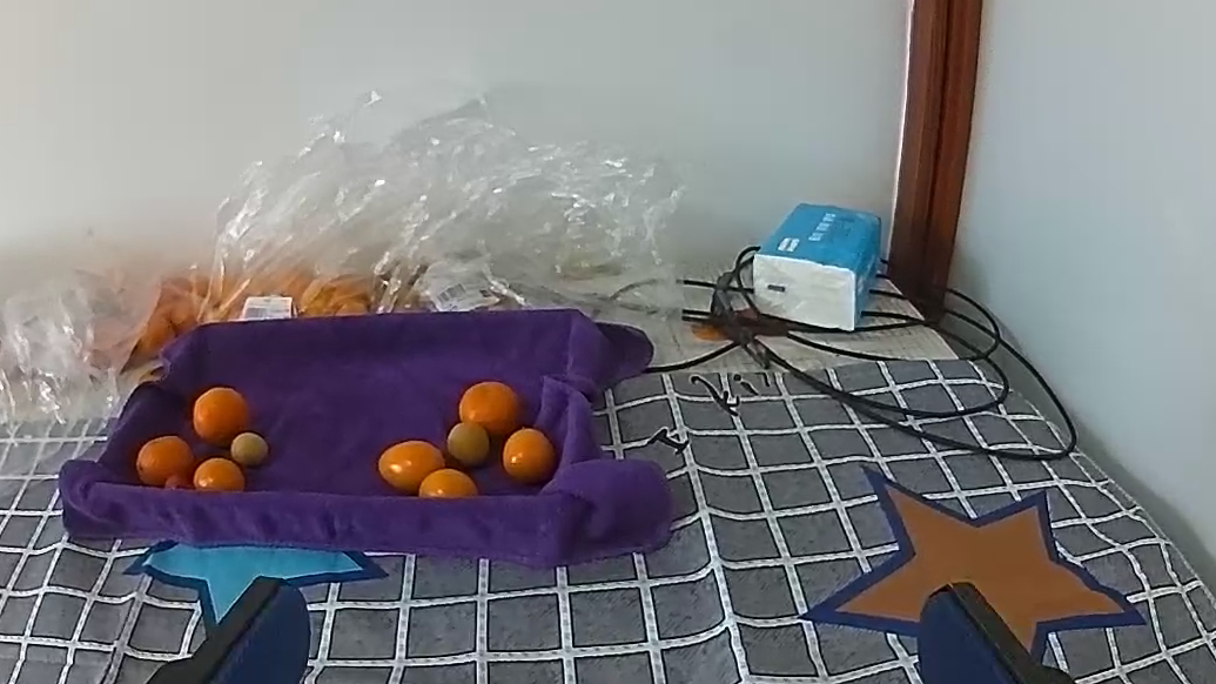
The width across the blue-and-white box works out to 100 millimeters.
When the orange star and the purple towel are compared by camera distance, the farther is the purple towel.
